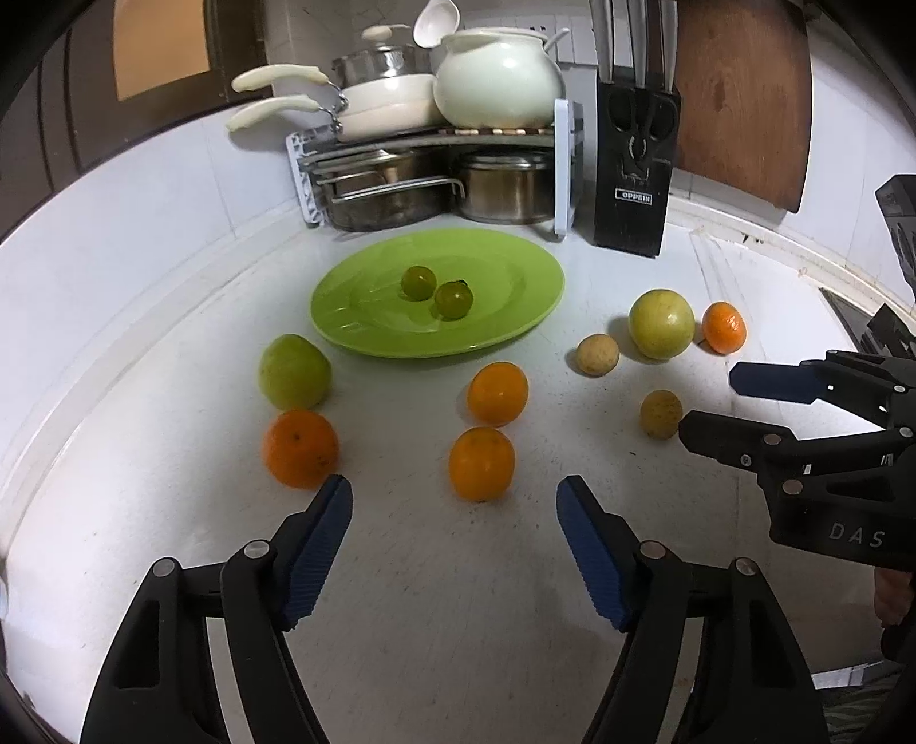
Which of the green fruit @ x=293, y=372 or the black knife block @ x=633, y=178 could the wrist camera touch with a longer straight move?

The black knife block

Is a rightward sweep from the image centre the one that risks meeting the black knife block @ x=633, y=178?

Yes

If this photo were flipped top-to-bottom, which side of the black knife block @ x=633, y=178 would the green fruit @ x=293, y=372 be on: left or right?

Left

Which half of a mirrored copy of this photo contains the green fruit @ x=293, y=372, right or left?

Right

